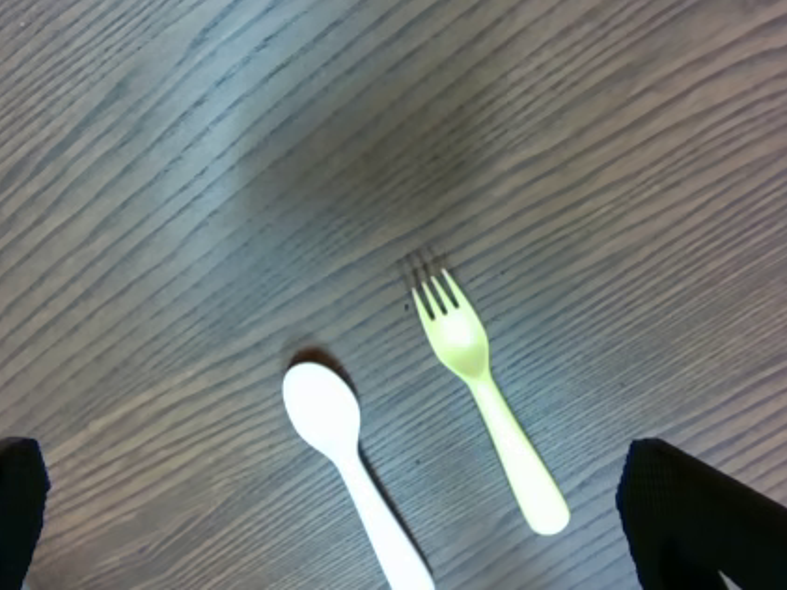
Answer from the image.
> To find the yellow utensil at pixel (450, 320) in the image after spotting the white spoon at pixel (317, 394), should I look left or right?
right
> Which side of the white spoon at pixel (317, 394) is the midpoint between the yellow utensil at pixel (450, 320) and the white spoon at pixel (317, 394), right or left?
right
